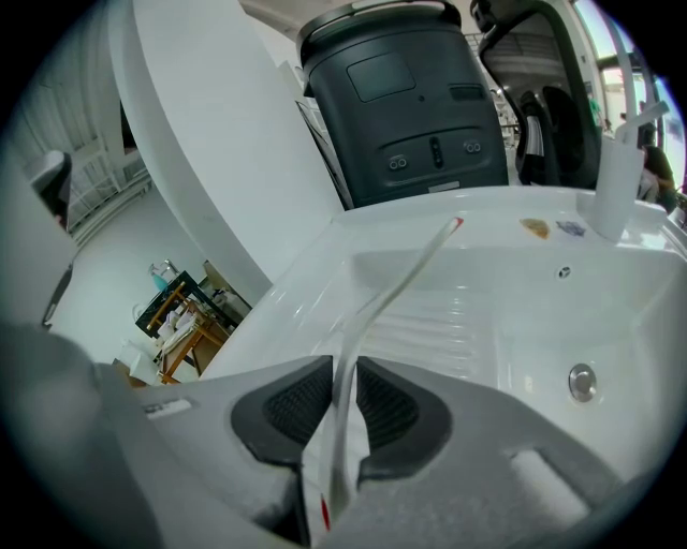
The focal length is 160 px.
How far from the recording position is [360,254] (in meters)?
0.212

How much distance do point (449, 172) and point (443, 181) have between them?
0.032m

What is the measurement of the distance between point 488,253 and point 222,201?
291 millimetres

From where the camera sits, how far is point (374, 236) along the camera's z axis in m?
0.226

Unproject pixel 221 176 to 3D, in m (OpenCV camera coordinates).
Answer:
(-0.138, -0.109, 0.138)

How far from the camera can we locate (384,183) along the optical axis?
443 mm

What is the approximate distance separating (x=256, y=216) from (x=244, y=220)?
0.057 ft

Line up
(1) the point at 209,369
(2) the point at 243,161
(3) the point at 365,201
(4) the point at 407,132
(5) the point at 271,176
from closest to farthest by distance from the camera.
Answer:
(1) the point at 209,369 < (2) the point at 243,161 < (5) the point at 271,176 < (4) the point at 407,132 < (3) the point at 365,201

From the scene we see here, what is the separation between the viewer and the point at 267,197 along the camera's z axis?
0.631ft

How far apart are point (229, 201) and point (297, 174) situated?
0.126 m

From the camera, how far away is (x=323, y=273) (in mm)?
209

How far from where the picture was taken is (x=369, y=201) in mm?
496

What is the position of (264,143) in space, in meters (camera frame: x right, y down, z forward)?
(-0.113, -0.183, 0.176)

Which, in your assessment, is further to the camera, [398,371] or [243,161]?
[243,161]

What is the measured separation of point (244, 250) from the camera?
174 millimetres

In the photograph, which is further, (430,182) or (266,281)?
(430,182)

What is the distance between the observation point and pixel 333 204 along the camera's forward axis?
0.315 metres

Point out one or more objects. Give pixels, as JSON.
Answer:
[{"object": "dark machine", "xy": [407, 98]}]
